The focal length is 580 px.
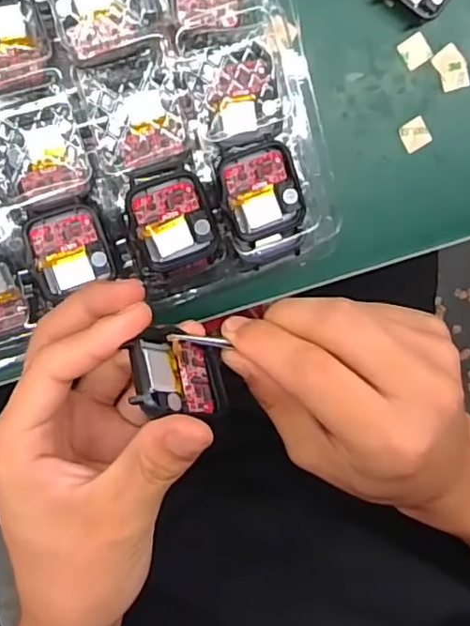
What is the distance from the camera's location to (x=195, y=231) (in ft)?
0.899

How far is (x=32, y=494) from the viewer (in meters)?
0.222

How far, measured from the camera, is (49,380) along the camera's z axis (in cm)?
21.8

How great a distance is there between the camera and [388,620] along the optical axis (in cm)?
32.2

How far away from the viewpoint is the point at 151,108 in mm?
269

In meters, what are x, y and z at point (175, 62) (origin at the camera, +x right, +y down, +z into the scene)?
(-0.028, -0.119, 0.265)

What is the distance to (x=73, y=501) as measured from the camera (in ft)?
0.727

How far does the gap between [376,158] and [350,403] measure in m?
0.163

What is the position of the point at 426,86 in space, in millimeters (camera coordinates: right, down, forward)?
(105, -124, 316)

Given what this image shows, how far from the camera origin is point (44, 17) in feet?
0.827

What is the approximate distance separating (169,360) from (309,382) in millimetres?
56

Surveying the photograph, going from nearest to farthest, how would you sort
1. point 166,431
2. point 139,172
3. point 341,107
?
point 166,431 → point 139,172 → point 341,107

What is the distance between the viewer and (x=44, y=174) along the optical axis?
0.897 ft

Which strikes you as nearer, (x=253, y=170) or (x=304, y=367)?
(x=304, y=367)

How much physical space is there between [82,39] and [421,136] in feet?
0.613

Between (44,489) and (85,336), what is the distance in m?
0.062

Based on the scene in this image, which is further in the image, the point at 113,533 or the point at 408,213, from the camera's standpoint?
the point at 408,213

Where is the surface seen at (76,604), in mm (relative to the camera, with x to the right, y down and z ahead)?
(-61, 112, 225)

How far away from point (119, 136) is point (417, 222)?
0.567 ft

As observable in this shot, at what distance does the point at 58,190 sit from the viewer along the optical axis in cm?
27.6

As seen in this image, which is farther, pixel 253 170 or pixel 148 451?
pixel 253 170

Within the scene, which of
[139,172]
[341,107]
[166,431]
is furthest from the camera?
[341,107]

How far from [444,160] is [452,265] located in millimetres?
852
